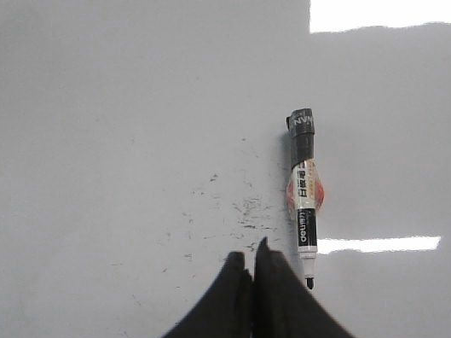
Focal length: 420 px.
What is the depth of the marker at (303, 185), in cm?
32.6
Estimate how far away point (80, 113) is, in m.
0.36
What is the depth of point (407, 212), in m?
0.34
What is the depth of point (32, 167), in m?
0.35
